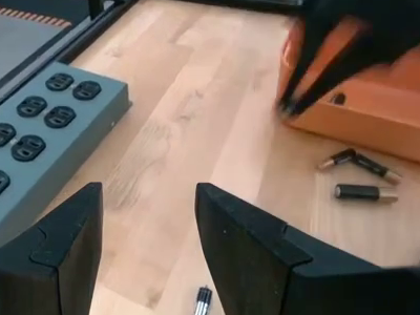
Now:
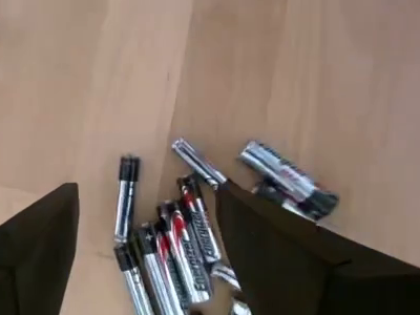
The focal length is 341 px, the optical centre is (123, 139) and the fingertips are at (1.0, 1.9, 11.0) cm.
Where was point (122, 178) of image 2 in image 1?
[199, 300]
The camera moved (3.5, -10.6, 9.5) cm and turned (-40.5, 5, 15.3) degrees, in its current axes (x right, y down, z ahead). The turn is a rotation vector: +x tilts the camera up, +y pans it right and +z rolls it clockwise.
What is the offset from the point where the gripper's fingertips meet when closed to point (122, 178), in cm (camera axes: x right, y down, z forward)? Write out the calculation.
In image 1: (199, 300)
Lens distortion: small
With the camera's turn undone = (199, 300) rotated by (40.5, -5, -15.3) degrees = (170, 28)
Shift in y = 28 - 178 = -150 px
Pixels from centre = 28 - 139 = -111 px
Depth = (focal length * move down - pixels from centre * move ahead) / shift = (341 * (-10.6) - (-111) * 9.5) / (-150) = (-3614.6 - (-1054.5)) / (-150) = -2560.1 / (-150) = 17.1 cm
Right of the camera = (x - centre x) * depth / focal length = (122 - 123) * 17.1 / 341 = -0.1 cm
Down from the camera = (y - centre y) * depth / focal length = (178 - 139) * 17.1 / 341 = 2.0 cm
Offset = (right, down, depth) - fingertips = (-0.1, 2.0, 17.1) - (1.0, 1.9, 11.0) = (-1.1, 0.1, 6.1) cm
Between the fingers? no
